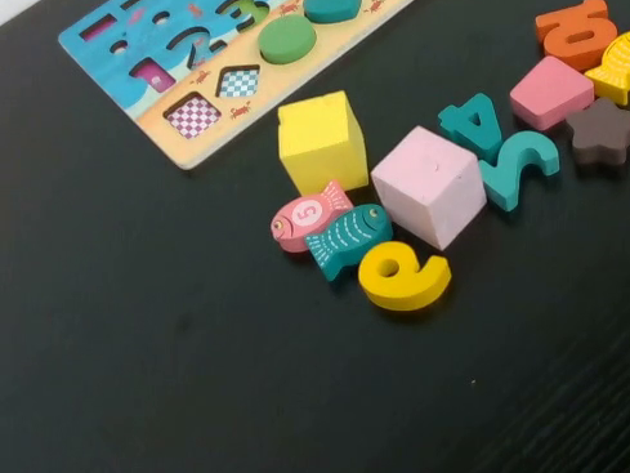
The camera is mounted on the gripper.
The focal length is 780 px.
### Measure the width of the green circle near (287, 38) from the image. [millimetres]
36 millimetres.

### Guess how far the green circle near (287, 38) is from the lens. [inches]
19.1 inches.

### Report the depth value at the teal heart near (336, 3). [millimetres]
490 millimetres.

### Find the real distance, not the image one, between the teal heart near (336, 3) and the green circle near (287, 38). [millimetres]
38 millimetres.

